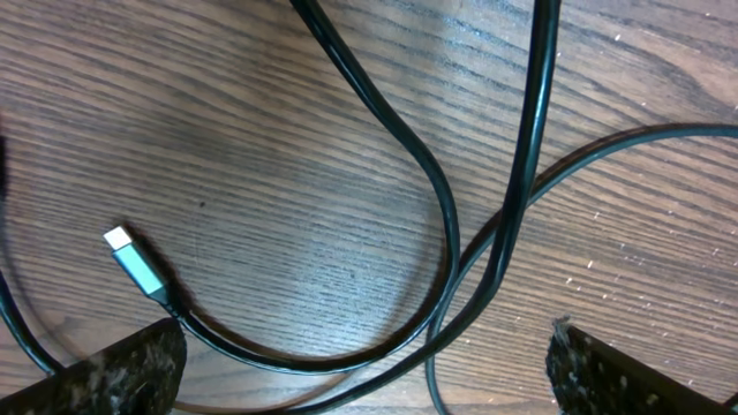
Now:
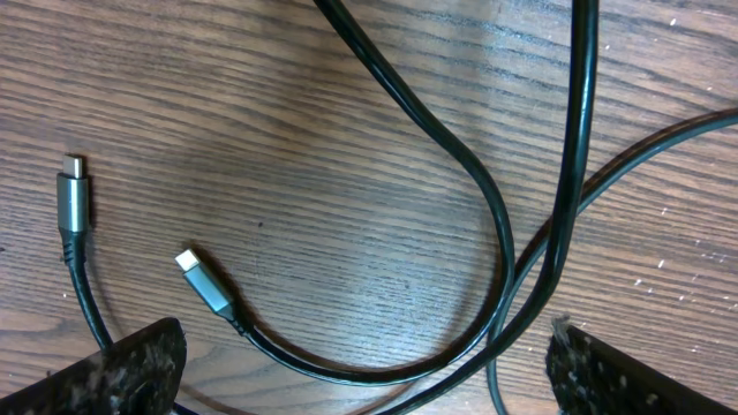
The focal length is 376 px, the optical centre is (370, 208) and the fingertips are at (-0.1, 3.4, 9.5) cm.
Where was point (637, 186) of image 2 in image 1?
[575, 190]
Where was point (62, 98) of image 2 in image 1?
out of view
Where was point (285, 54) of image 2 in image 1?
[238, 25]
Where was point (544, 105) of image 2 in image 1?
[497, 105]
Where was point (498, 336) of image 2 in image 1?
[444, 328]
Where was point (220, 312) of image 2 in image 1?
[153, 296]
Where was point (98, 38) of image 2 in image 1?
out of view
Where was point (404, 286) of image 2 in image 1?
[349, 275]
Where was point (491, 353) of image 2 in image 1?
[437, 345]
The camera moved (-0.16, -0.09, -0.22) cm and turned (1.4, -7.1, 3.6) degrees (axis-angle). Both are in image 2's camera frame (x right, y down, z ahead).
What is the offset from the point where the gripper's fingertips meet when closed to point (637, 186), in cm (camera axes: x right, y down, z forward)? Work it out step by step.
Match in image 1: (575, 190)
Lens distortion: small
With the camera's turn undone = (575, 190) rotated by (-1.4, 7.1, -3.6) degrees = (638, 183)
Disparity in y = 183 − 186 = -3 px, too small to triangulate
Estimated depth ≈ 13.5 cm
Right of the camera = (x − centre x) × depth / focal length = (637 − 370) × 13.5 / 376 = 9.6 cm
Down from the camera = (y − centre y) × depth / focal length = (186 − 208) × 13.5 / 376 = -0.8 cm
From the fingertips = (right, down, depth) − fingertips = (9.6, -0.8, 13.5) − (-0.1, 3.4, 9.5) = (9.7, -4.2, 4.0) cm
Is that point where the fingertips would close? no
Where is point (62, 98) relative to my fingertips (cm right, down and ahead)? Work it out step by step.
Match in image 1: out of view, so can't triangulate
Estimated depth ≈ 13.4 cm
Right of the camera = (x − centre x) × depth / focal length = (62 − 370) × 13.4 / 376 = -11.0 cm
Down from the camera = (y − centre y) × depth / focal length = (98 − 208) × 13.4 / 376 = -3.9 cm
From the fingertips = (right, down, depth) − fingertips = (-11.0, -3.9, 13.4) − (-0.1, 3.4, 9.5) = (-10.9, -7.3, 3.9) cm
Is that point where the fingertips would close? no
